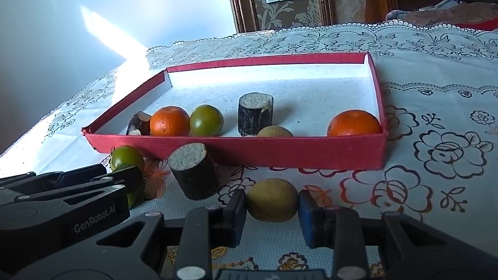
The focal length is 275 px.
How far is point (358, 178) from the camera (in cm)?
19.5
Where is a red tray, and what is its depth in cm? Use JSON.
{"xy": [242, 151], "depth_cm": 21.6}
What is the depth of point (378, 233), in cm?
8.1
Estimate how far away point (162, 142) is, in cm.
23.5
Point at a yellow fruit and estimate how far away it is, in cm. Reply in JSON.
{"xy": [272, 199], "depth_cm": 13.3}
